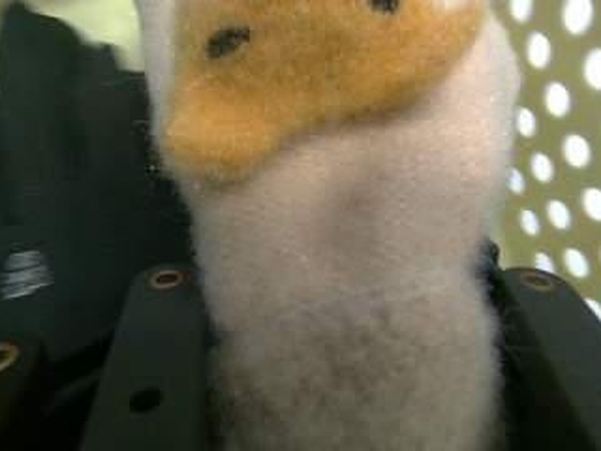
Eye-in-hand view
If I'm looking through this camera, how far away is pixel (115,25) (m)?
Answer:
0.17 m
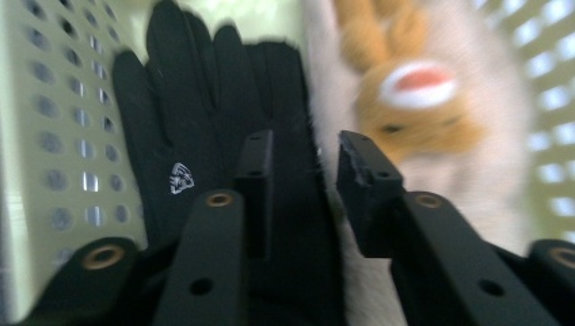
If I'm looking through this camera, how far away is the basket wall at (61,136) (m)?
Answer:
0.12 m
